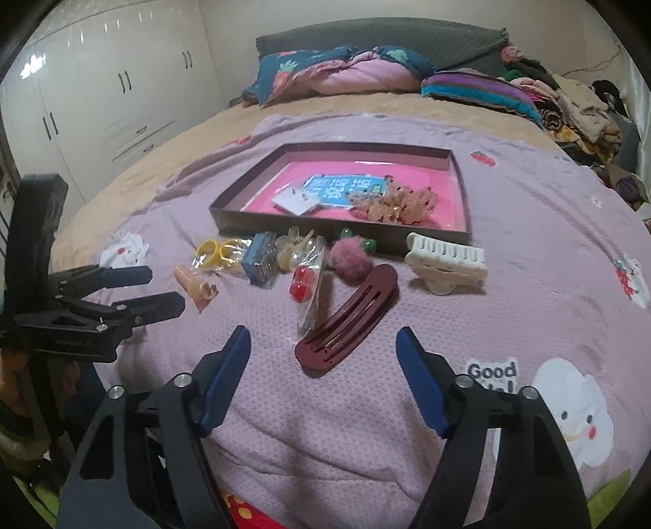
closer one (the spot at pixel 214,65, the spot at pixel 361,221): The spot at pixel 361,221.
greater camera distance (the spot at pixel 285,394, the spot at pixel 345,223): The spot at pixel 345,223.
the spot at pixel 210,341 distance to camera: 199 mm.
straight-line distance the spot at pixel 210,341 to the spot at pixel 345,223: 167 mm.
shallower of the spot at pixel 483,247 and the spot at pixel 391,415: The spot at pixel 391,415.
